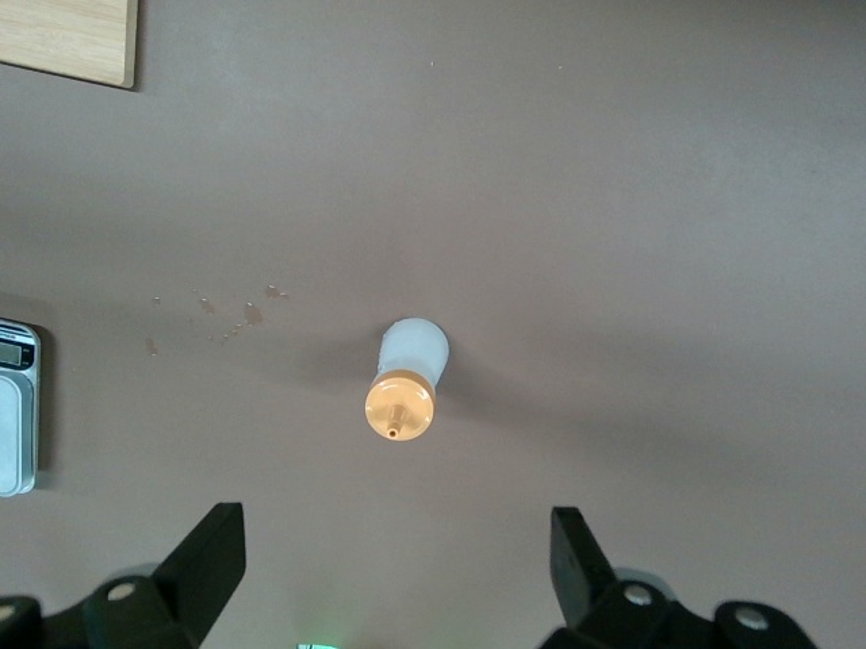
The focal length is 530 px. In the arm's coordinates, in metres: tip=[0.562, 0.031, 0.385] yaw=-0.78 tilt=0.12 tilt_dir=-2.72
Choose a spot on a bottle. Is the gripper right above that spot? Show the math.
Bottle: pixel (403, 380)
Where the gripper would land: (438, 299)
Error right in the picture ≈ -0.022 m
Error up in the picture ≈ -0.035 m
Picture right, in the arm's axes = (cos(yaw), sin(yaw)) = (cos(-0.78), sin(-0.78)) = (0.711, -0.703)
Picture up, in the arm's axes = (-sin(yaw), cos(yaw)) = (0.703, 0.711)
Move = error right × picture right + error up × picture up = -0.022 × (0.711, -0.703) + (-0.035) × (0.703, 0.711) = (-0.040, -0.009) m
New position = tip + move = (0.562, 0.031) + (-0.040, -0.009) = (0.522, 0.022) m
Length of the move = √((-0.040)² + (-0.009)²) = 0.041 m
Lined up (within 0.02 m)? 0.041 ≥ 0.02, so no
